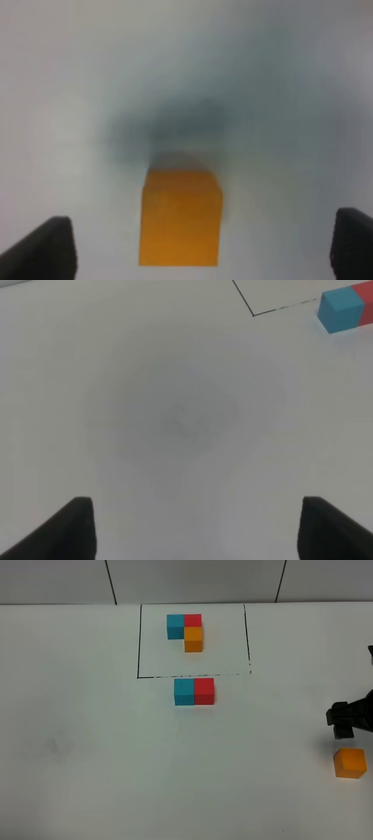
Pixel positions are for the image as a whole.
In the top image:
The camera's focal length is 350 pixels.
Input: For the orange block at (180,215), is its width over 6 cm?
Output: No.
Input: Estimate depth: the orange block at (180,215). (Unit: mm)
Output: It's 170 mm away.
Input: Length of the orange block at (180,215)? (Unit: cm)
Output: Looks like 5.3 cm.
